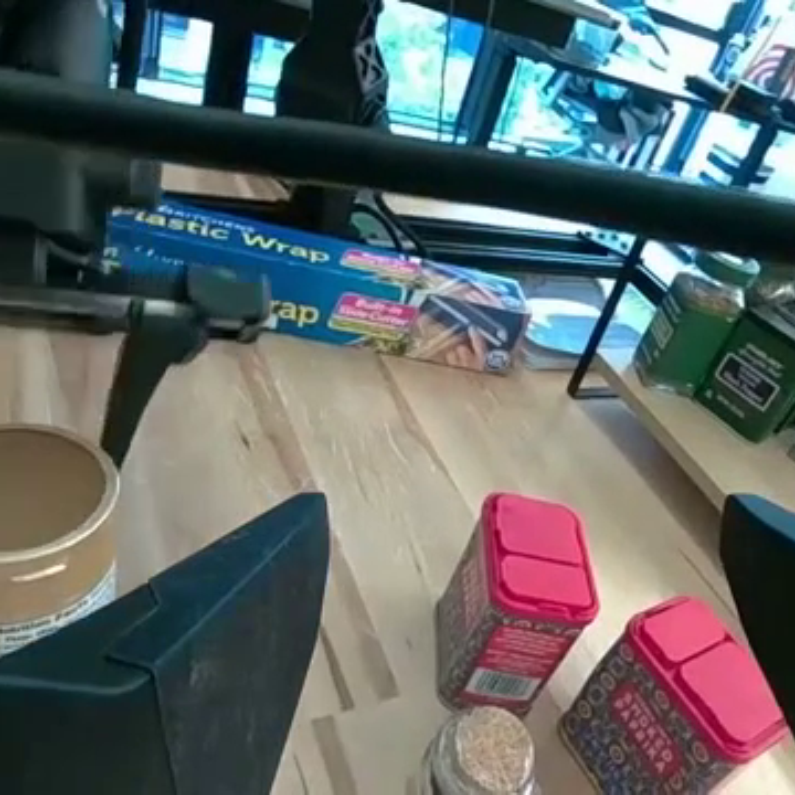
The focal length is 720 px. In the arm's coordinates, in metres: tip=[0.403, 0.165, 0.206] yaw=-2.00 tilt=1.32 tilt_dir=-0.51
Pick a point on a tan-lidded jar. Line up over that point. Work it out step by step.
Tan-lidded jar: at (9, 493)
Spot straight below the gripper: below the picture
Offset right in the picture ≈ -0.127 m
Offset up in the picture ≈ 0.090 m
Picture right, in the arm's axes = (cos(yaw), sin(yaw)) = (cos(-2.00), sin(-2.00)) = (-0.416, -0.909)
Picture up, in the arm's axes = (-sin(yaw), cos(yaw)) = (0.909, -0.416)
Move = offset right * picture right + offset up * picture up = -0.127 * (-0.416, -0.909) + 0.090 * (0.909, -0.416) = (0.135, 0.078) m
Goal = tip + move = (0.403, 0.165) + (0.135, 0.078) = (0.538, 0.243) m
Length of the move = sqrt(0.135^2 + 0.078^2) = 0.156 m
Lined up already (within 0.02 m)? 0.156 >= 0.02, so no
